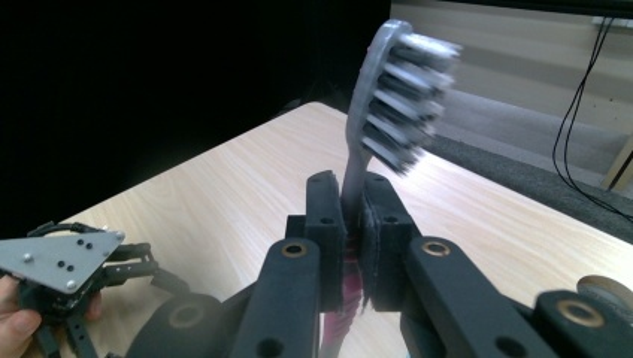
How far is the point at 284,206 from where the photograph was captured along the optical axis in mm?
454

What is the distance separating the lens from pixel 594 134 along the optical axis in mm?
1217

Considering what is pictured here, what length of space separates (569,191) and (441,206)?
1238 mm

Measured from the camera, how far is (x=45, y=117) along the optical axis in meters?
0.79

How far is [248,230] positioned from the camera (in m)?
0.43

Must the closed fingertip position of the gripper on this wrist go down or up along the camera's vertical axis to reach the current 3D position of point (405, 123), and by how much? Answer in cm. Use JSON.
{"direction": "up", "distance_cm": 2.2}

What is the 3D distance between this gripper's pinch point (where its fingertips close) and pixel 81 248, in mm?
251

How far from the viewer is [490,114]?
1.53 m

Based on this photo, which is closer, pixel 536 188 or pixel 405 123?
pixel 405 123

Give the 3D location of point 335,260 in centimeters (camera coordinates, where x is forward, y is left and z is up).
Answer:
(8.1, -0.5, -2.0)

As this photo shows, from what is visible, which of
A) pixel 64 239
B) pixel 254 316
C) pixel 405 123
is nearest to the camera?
pixel 254 316

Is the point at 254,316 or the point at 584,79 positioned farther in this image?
the point at 584,79

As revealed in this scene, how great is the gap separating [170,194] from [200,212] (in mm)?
76

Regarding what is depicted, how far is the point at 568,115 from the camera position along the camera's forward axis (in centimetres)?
122.6

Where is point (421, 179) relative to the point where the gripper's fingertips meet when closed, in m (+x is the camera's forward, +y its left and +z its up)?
(0.352, -0.144, 0.008)

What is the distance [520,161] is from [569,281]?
1354 millimetres

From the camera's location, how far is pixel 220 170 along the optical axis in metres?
0.54

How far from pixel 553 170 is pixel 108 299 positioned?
5.401 feet

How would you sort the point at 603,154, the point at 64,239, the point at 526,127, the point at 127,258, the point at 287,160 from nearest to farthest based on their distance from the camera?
the point at 64,239 < the point at 127,258 < the point at 287,160 < the point at 603,154 < the point at 526,127

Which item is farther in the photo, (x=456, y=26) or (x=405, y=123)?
(x=456, y=26)

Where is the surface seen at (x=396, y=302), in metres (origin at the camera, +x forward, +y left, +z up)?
(0.083, -0.021, -0.032)

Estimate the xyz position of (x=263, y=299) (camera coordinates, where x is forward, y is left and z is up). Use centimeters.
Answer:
(5.7, 0.9, -2.1)

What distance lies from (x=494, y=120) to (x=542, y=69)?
35.1cm

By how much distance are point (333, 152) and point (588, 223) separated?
3.817 ft

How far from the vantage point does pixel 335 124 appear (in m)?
0.61

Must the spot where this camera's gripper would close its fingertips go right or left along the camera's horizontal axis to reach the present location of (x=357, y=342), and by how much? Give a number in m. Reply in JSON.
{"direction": "right", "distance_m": 0.031}

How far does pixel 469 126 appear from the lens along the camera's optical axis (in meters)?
1.62
